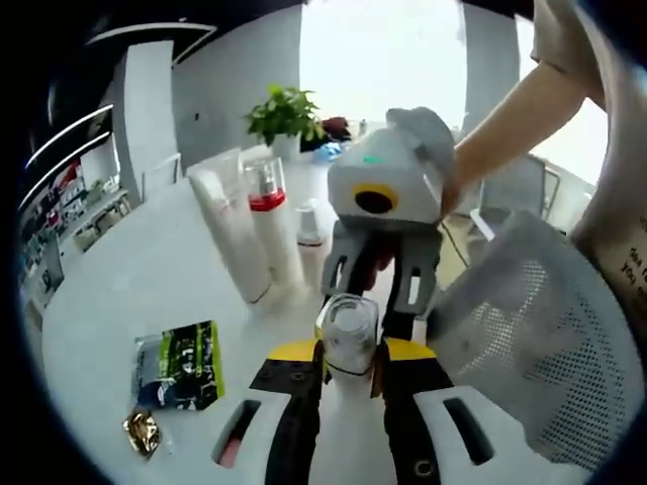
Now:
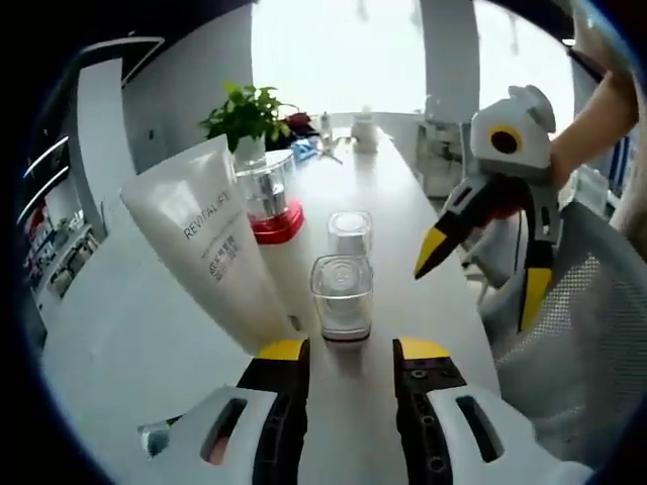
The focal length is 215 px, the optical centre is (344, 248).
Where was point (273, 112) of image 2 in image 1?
[309, 115]
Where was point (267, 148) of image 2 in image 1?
[301, 146]
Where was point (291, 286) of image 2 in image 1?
[272, 243]
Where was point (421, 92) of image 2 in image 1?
[459, 109]
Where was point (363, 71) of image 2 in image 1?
[405, 82]
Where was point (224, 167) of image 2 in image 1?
[238, 165]
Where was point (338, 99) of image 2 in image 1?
[379, 107]
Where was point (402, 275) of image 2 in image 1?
hidden
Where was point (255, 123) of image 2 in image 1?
[292, 123]
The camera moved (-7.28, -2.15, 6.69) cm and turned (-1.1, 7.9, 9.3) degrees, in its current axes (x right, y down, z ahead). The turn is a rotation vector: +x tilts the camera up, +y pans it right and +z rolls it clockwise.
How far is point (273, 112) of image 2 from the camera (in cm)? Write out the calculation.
In image 1: (309, 115)
Lens distortion: too large to triangulate
Depth by eye ≈ 70.3 cm
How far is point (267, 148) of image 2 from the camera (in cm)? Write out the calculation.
In image 1: (301, 146)
Lens distortion: too large to triangulate
Depth by eye ≈ 85.5 cm
